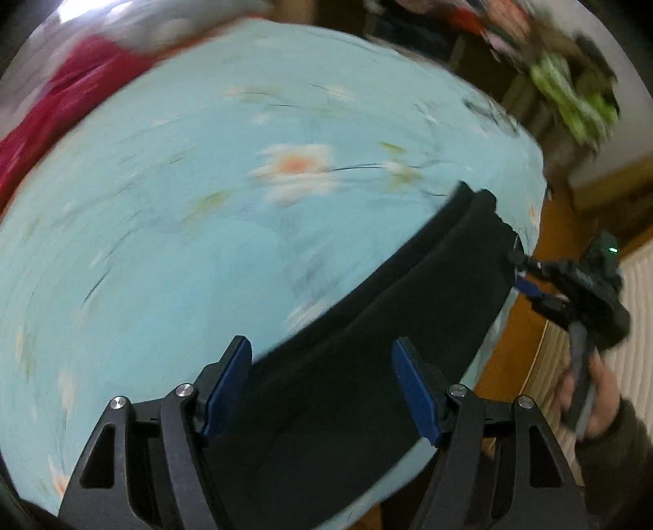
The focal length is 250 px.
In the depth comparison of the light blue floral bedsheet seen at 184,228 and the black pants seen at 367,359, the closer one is the black pants.
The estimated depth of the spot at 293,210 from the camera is 22.2 cm.
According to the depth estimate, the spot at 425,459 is 15.2 cm from the camera.
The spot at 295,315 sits 18.7 cm from the camera.
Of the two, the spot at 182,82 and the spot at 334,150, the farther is the spot at 182,82.
